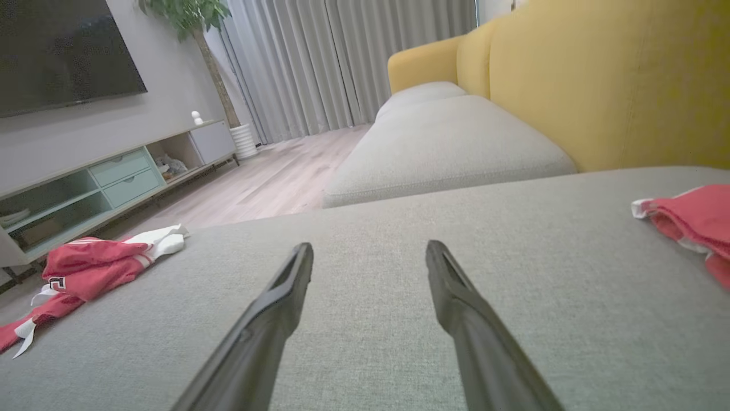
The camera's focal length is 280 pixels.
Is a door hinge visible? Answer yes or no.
no
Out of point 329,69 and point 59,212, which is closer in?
point 59,212
